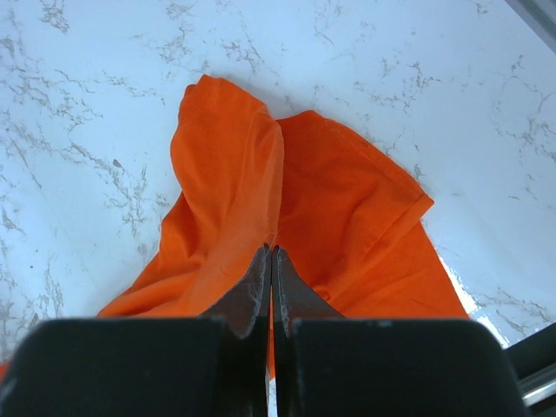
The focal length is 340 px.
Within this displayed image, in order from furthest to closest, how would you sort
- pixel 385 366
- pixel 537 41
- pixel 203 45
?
1. pixel 203 45
2. pixel 537 41
3. pixel 385 366

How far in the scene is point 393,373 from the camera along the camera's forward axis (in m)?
0.031

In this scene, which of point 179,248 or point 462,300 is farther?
point 179,248

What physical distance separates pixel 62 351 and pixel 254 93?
350 mm

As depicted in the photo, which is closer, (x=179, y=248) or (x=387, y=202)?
(x=387, y=202)

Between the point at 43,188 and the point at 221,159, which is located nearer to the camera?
the point at 221,159

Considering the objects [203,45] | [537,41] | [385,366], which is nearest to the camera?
[385,366]

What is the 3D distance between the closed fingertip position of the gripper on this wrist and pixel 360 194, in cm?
18.8

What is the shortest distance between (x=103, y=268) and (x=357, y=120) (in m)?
0.337

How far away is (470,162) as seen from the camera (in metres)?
0.303

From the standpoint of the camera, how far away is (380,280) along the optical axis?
1.030 feet

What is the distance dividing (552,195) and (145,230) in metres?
0.403

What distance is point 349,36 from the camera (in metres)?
0.330

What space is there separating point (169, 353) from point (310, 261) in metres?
0.293

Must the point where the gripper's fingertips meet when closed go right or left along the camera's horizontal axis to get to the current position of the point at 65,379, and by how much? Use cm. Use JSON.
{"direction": "left", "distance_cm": 1.7}

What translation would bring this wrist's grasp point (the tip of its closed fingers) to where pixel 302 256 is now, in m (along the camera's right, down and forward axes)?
(0.027, 0.024, 0.173)

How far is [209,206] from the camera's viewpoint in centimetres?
33.7

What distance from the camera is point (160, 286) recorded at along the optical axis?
0.342 m

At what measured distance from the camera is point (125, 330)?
0.034m

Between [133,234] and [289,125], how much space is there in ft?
0.725

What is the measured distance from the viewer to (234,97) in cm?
34.2

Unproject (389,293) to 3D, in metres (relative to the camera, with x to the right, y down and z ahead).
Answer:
(0.105, 0.078, 0.315)

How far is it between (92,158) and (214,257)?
0.725 ft

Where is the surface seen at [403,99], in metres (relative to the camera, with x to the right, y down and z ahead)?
(0.119, -0.103, 0.317)

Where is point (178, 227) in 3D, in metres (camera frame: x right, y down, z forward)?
(-0.100, 0.018, 0.345)

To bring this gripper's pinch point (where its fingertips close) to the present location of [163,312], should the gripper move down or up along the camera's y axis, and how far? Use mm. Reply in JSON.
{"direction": "down", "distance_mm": 83}

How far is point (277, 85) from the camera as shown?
0.349 meters
